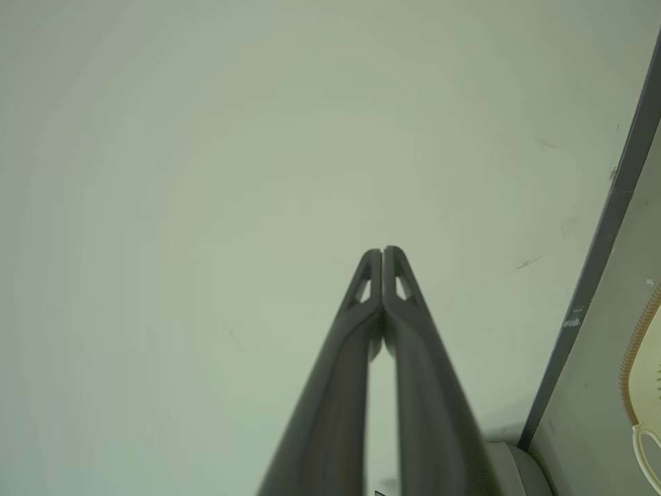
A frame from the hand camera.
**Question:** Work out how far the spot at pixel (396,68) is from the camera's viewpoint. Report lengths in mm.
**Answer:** 449 mm.

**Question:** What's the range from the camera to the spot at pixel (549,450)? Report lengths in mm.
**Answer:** 876 mm.

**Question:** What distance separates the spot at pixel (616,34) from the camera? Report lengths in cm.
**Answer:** 41.8 cm.

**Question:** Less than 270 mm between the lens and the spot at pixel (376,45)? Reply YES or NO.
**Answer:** NO.

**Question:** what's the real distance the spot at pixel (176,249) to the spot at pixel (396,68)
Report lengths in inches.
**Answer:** 17.2 in.

